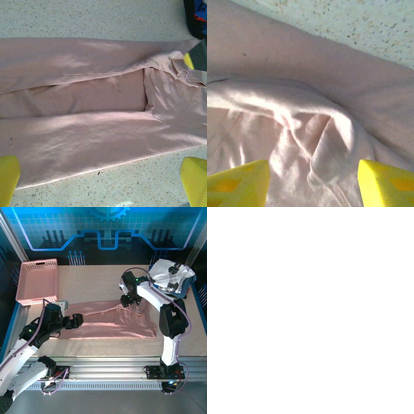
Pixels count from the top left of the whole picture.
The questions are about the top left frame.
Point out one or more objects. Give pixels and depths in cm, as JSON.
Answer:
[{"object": "shirt", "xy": [88, 129], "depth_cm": 30.2}]

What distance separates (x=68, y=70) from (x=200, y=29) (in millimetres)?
447

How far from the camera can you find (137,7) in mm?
455

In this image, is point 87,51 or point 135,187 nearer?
point 135,187

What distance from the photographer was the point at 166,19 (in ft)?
1.630

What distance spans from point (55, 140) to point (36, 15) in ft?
0.795

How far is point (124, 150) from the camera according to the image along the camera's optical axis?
31.9cm

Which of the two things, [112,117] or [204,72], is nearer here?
[112,117]

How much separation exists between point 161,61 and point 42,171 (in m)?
0.333

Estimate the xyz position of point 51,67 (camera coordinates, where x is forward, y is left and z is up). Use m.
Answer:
(0.303, 0.095, 0.066)

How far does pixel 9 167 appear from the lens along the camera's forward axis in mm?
83

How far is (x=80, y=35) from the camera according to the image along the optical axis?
353mm

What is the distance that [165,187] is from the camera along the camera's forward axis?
13.43 inches

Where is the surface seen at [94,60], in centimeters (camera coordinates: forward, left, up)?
(34.2, 1.8, 8.8)

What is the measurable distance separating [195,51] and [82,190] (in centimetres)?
31.2

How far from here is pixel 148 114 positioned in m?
0.353

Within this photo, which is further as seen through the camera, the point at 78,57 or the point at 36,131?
the point at 78,57

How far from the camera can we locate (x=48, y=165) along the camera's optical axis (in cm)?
25.9
